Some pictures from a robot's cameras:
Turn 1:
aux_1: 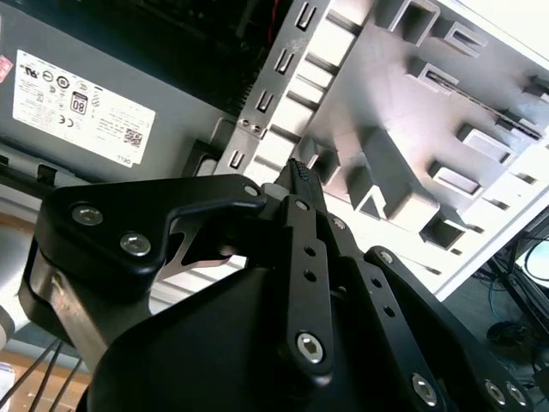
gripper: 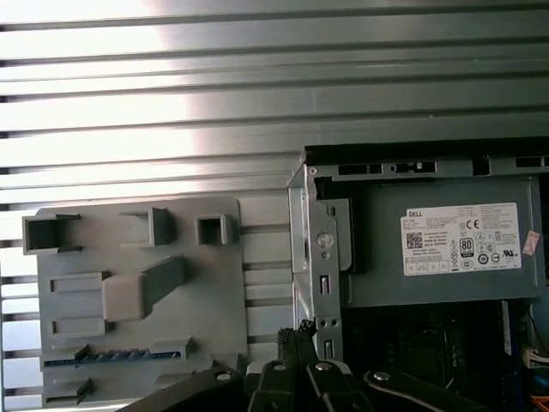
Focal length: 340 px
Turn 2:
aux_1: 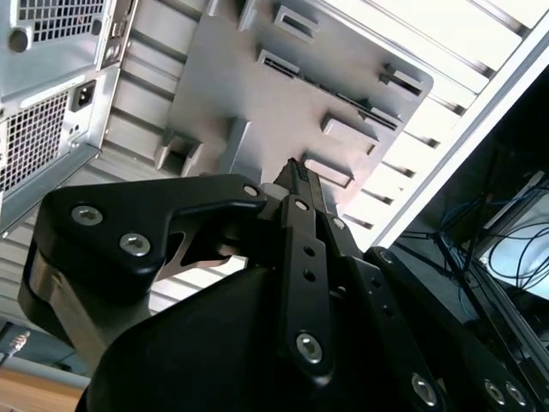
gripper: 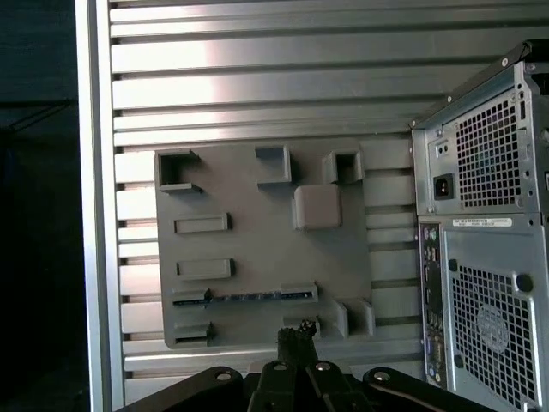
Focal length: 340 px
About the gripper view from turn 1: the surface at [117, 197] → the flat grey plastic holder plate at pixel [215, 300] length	15.5 centimeters.
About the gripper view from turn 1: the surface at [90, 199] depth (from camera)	36.9 centimeters.
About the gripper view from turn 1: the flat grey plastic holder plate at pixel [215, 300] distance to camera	36.3 centimeters.
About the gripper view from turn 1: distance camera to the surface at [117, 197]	37.0 centimeters.
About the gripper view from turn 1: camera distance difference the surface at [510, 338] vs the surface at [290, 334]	17.7 centimeters.
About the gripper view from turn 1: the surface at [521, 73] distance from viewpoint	38.2 centimeters.
